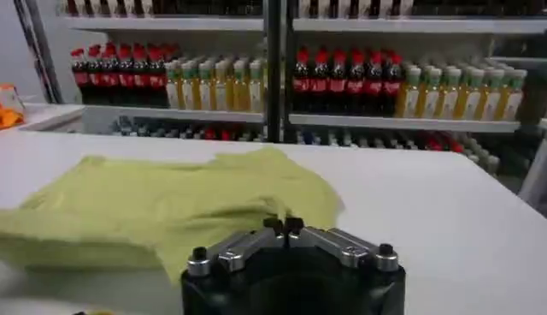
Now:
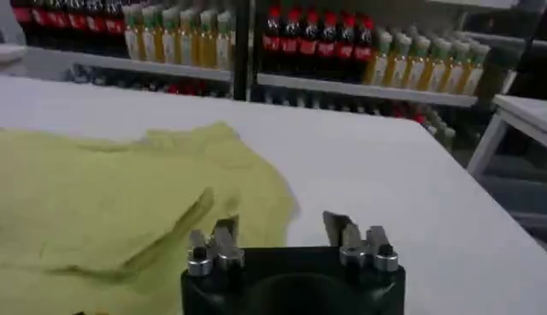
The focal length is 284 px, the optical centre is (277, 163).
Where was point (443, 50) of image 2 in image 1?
[476, 77]
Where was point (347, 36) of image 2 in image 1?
[375, 72]
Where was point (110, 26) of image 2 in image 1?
[153, 81]
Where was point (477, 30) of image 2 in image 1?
[509, 55]
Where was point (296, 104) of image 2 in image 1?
[327, 140]
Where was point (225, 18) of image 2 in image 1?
[256, 65]
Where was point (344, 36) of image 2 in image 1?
[372, 72]
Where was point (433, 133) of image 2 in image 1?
[475, 162]
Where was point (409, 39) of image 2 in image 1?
[439, 70]
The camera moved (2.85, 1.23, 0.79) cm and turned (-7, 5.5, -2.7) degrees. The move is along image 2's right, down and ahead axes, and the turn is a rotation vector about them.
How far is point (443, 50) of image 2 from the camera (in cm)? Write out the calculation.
Same point in image 1: (476, 77)
Lens distortion: small
With the camera's turn undone = (476, 77) rotated by (7, -5.5, 2.7) degrees = (449, 53)
Disparity in x = 449 − 443 = 6 px, too small to triangulate
Depth by eye ≈ 105.3 cm
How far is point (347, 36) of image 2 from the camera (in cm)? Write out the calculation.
Same point in image 1: (375, 72)
Lens distortion: small
With the camera's turn undone = (375, 72) rotated by (7, -5.5, 2.7) degrees = (354, 40)
Disparity in x = 354 − 347 = 7 px, too small to triangulate
Depth by eye ≈ 106.1 cm
